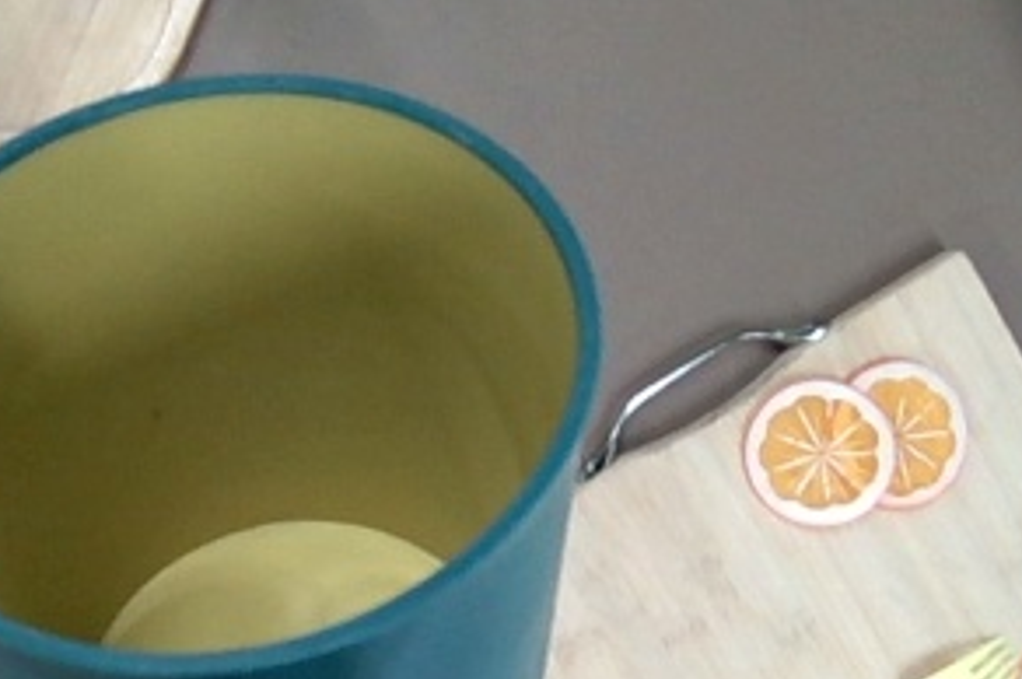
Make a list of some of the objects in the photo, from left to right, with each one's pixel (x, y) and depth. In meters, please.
- orange slice: [817, 449], 0.528 m
- orange slice: [925, 414], 0.535 m

